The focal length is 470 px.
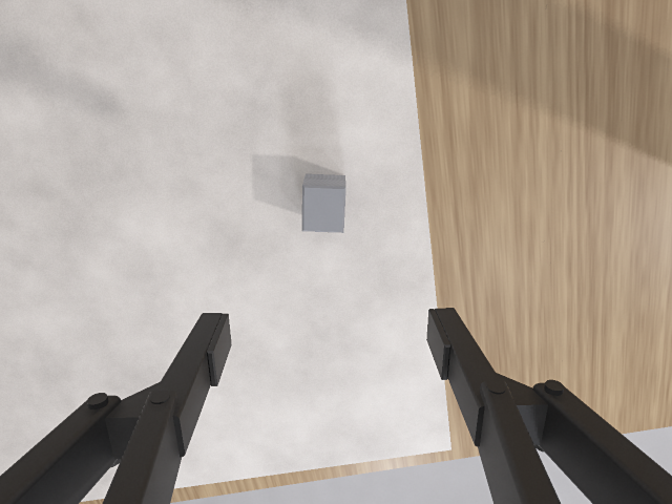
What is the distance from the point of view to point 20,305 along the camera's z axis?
33.1cm

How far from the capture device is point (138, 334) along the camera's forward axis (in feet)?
1.115

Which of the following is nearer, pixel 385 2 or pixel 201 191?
pixel 385 2

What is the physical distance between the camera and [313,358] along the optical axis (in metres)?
0.347

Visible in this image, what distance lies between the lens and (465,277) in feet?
1.059

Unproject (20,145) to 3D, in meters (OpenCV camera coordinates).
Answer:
(-0.190, -0.065, 0.290)

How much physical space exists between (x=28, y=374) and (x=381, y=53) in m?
0.335

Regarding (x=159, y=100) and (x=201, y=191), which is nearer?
(x=159, y=100)

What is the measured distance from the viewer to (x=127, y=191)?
30.1cm

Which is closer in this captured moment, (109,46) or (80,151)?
(109,46)

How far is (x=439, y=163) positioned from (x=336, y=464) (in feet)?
0.840

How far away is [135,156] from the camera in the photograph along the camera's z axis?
0.293 m

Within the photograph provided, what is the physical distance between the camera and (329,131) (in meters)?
0.286

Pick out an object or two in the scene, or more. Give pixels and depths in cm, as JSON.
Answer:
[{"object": "block", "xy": [323, 203], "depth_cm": 27.1}]

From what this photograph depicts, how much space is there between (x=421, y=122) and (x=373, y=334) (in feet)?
0.496

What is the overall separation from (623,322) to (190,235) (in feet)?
1.022

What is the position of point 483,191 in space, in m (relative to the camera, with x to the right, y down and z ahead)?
(0.095, -0.039, 0.300)

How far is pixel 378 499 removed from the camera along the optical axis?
137.3cm
